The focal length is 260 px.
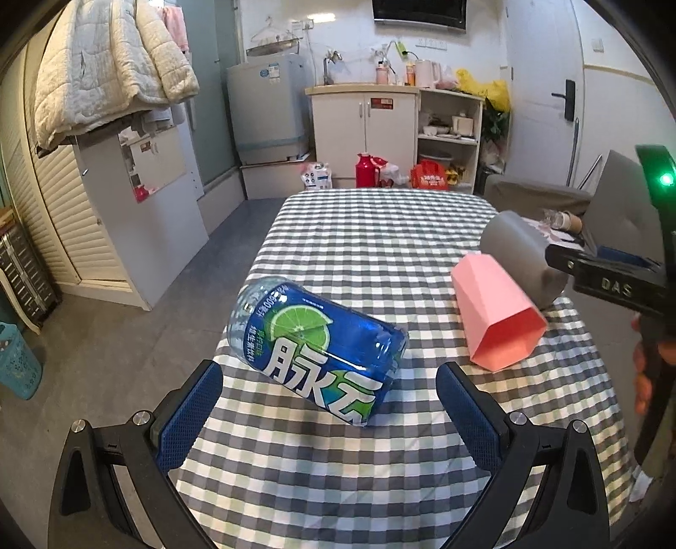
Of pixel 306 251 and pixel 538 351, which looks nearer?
pixel 538 351

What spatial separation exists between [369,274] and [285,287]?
133mm

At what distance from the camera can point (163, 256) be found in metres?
1.075

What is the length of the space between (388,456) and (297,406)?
0.241ft

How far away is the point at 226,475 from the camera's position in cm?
13.3

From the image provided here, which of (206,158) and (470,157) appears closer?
(206,158)

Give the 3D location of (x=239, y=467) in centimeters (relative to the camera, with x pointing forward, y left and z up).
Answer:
(13.8, 6.0, -12.0)

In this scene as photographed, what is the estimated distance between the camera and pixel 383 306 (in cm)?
24.2

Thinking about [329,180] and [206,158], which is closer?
[206,158]

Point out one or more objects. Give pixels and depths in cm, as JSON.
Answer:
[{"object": "pink cup", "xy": [494, 313], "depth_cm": 15.3}, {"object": "cut blue bottle", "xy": [317, 346], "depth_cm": 13.7}, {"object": "grey cup", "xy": [522, 258], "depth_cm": 20.9}]

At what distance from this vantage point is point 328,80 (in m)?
1.548

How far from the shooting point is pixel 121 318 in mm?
973

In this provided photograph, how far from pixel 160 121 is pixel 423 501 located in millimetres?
1395

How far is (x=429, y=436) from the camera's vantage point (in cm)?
14.7

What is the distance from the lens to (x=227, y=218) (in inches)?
65.23

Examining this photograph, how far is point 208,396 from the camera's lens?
3.55 inches

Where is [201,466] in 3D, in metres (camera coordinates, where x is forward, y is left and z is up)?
(0.135, 0.089, -0.124)

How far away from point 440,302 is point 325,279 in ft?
0.396
